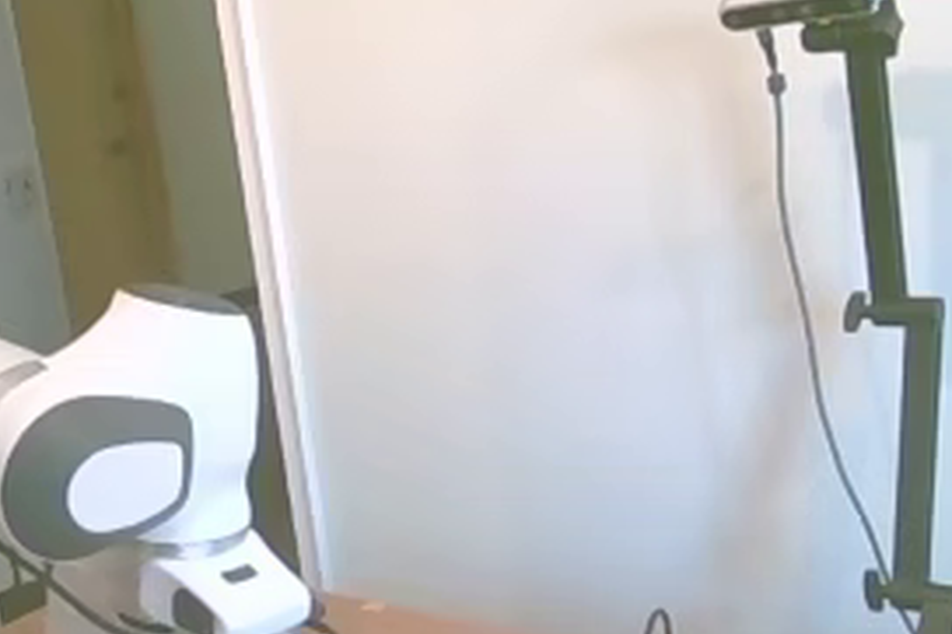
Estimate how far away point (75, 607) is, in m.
0.840
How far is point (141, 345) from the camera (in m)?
0.702
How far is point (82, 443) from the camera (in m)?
0.655
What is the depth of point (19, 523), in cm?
65.7
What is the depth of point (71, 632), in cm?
84.6
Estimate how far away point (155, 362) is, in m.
0.702
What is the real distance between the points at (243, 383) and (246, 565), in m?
0.103
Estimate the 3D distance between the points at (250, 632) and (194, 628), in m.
0.033
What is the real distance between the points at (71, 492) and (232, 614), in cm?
11.9
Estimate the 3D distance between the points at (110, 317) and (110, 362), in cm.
3.6
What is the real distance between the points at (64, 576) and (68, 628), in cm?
3.4
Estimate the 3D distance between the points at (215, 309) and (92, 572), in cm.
19.8
